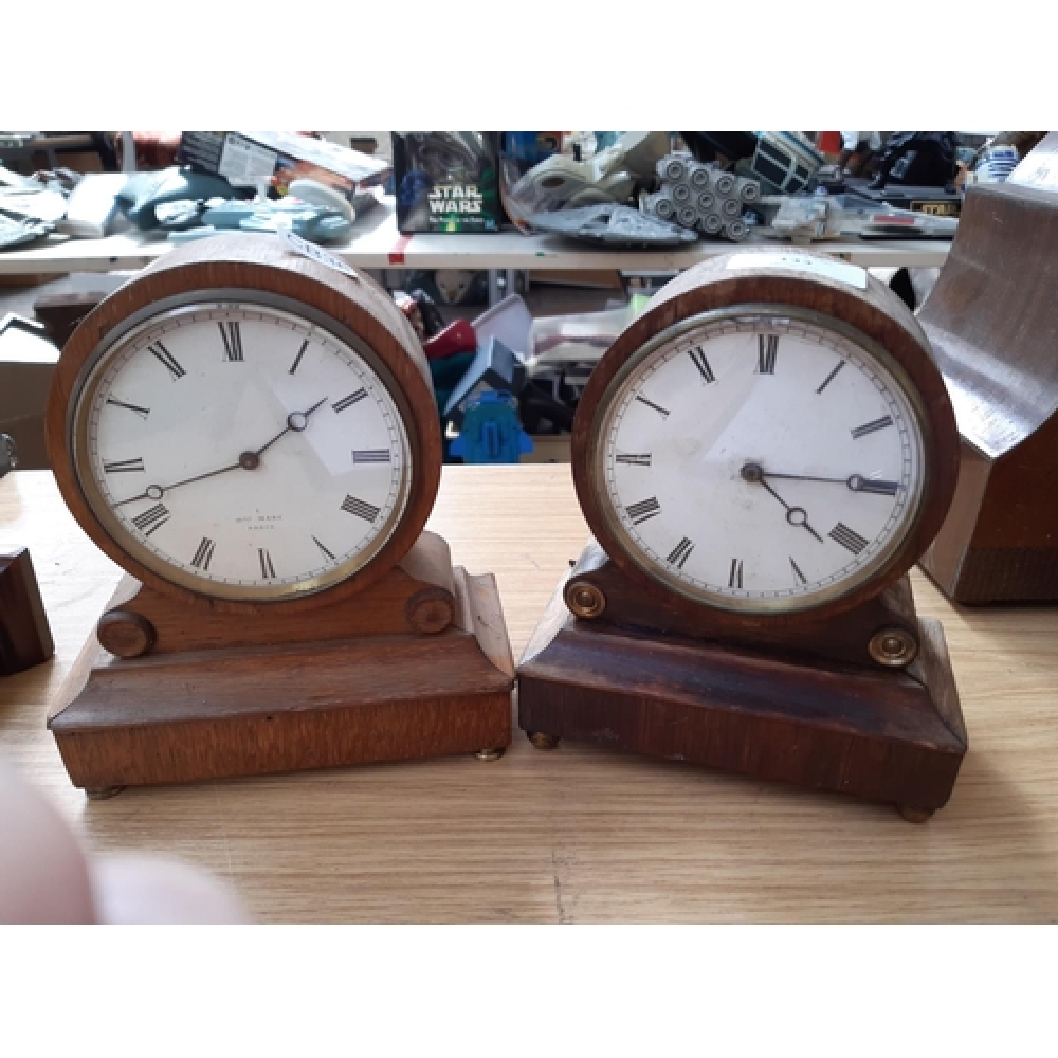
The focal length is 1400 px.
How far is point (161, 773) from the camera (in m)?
0.595
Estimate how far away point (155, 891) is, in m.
0.569
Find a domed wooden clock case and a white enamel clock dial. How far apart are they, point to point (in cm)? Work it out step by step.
Domed wooden clock case: pixel (760, 538), depth ≈ 58.4 cm
White enamel clock dial: pixel (240, 449), depth ≈ 57.6 cm
Gap in the image plane ≈ 21.8 cm
Depth gap = 58.4 - 57.6 = 0.8 cm
Straight-line distance = √(gap in the image plane² + depth gap²) = √(21.8² + 0.8²) = 21.8 cm
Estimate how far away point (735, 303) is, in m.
0.560
